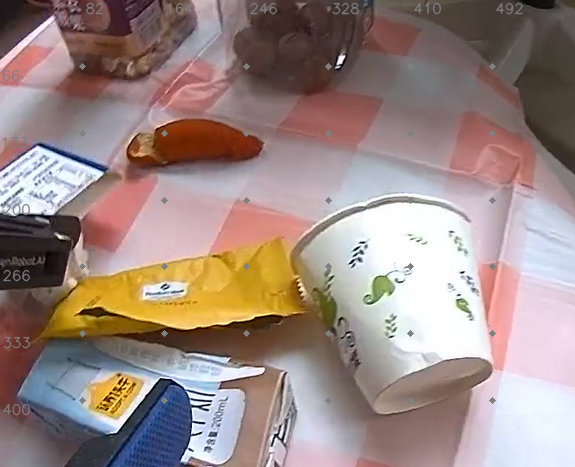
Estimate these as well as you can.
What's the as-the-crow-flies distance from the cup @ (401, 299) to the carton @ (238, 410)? 7.8 cm.
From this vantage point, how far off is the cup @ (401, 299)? 19.2 cm.
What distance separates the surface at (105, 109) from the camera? 37.1 cm.
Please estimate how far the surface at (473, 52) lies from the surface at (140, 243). 30.6 cm.
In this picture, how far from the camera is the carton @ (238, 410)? 19.4 cm.
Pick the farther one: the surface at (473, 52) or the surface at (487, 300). The surface at (473, 52).
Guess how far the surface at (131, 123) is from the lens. 35.5 cm.
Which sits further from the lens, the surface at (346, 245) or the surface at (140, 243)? The surface at (140, 243).
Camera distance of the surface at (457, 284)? 19.8 cm.
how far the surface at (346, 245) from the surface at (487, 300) 8.0 cm.
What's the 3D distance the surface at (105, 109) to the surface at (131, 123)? 3.6 cm.
